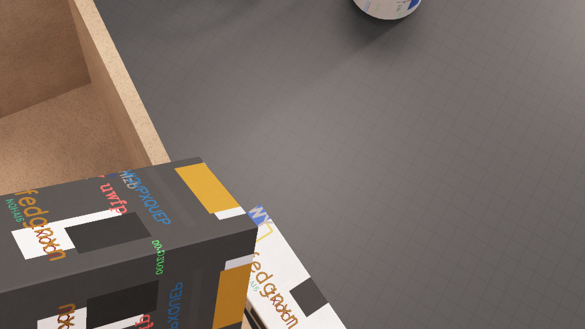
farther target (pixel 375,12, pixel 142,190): pixel 375,12
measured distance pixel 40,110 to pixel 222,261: 330mm
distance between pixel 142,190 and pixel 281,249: 225mm
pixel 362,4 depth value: 714mm
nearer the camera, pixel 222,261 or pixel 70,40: pixel 222,261
